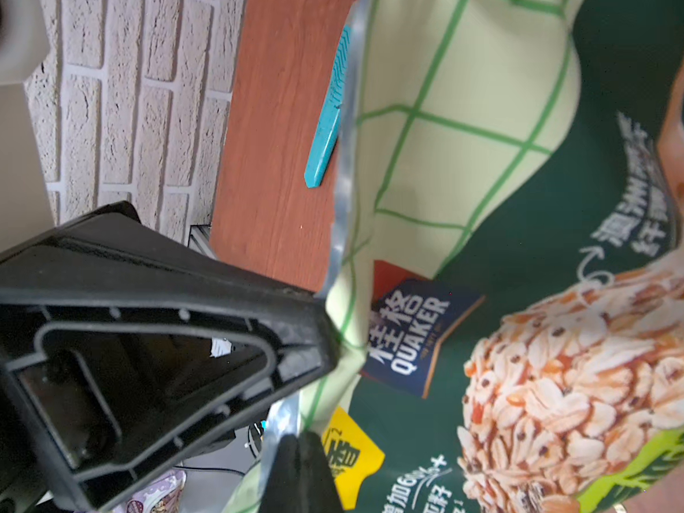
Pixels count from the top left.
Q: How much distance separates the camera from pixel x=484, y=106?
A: 3.0 in
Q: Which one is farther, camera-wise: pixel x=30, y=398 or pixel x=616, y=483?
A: pixel x=616, y=483
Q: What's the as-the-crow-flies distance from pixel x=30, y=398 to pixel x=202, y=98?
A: 22.1 in
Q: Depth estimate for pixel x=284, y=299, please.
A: 3.5 in
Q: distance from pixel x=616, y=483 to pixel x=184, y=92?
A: 23.6 in
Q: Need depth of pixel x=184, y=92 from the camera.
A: 21.6 in
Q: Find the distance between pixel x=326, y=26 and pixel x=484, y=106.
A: 14.0 in
